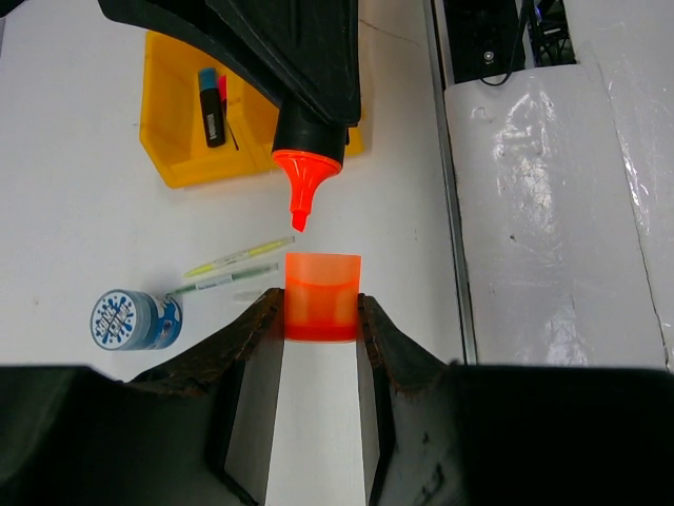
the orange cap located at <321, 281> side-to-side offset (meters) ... right 0.001
